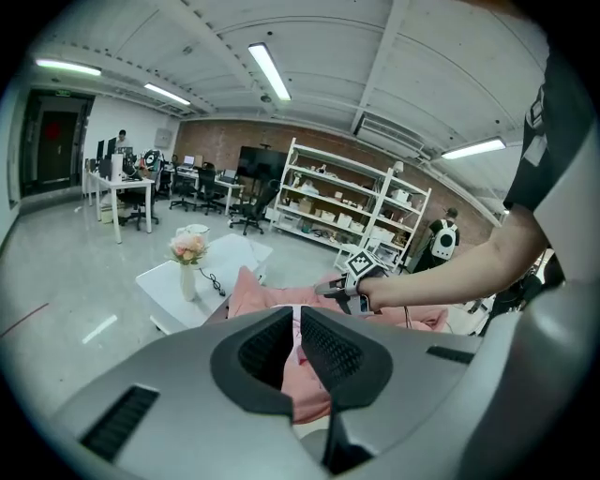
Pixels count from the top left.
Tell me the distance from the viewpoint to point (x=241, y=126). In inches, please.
Its depth is about 143.9 inches.
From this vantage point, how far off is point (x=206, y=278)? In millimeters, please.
Its depth is about 796 millimeters.
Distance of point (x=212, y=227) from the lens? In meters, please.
It's roughly 2.730 meters from the lens.
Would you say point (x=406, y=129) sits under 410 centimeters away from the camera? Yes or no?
Yes.
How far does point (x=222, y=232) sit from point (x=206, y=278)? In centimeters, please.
My estimate is 215.1 centimeters.
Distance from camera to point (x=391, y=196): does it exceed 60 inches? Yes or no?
Yes.
